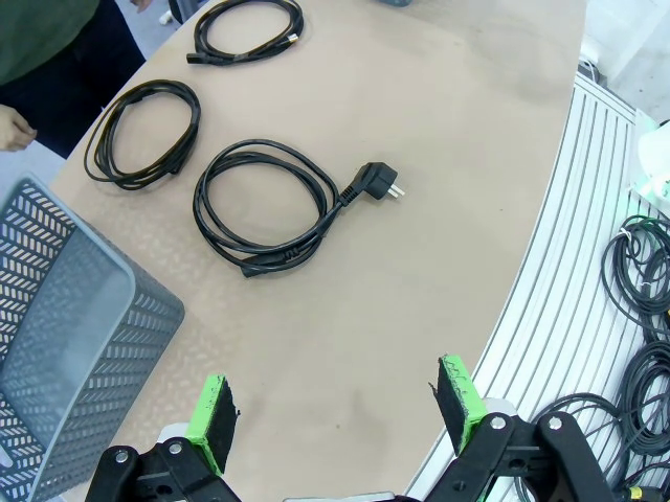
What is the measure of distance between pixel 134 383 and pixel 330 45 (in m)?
0.49

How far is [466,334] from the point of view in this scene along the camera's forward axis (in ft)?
1.24

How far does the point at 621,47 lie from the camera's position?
688 mm

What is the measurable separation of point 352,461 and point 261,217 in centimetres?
27.9

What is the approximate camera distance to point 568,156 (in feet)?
1.93

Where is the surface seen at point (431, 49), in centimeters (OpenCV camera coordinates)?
(14.0, -29.6, 47.5)

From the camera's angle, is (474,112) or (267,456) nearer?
(267,456)

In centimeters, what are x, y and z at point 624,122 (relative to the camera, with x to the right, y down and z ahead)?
(63.0, -28.9, 61.2)

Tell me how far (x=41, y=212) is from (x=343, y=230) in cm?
35.7

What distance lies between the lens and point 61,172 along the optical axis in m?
0.44

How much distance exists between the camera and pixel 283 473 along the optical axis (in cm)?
34.3

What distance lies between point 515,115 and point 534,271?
24.4 centimetres

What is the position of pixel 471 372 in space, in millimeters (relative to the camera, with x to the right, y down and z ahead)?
(144, 123, 367)

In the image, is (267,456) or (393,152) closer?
(267,456)

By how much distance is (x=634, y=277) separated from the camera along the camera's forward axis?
0.52m

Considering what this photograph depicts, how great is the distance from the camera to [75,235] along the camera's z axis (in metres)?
0.41

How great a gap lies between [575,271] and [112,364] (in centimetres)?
64.8

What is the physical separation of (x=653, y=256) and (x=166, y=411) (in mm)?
809

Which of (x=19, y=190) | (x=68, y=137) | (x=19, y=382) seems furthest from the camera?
(x=68, y=137)

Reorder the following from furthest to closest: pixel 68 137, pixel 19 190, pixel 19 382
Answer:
pixel 68 137, pixel 19 382, pixel 19 190

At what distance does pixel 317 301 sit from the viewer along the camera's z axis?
0.39 meters

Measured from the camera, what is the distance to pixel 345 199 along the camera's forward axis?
1.280 feet

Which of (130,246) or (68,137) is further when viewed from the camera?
(68,137)
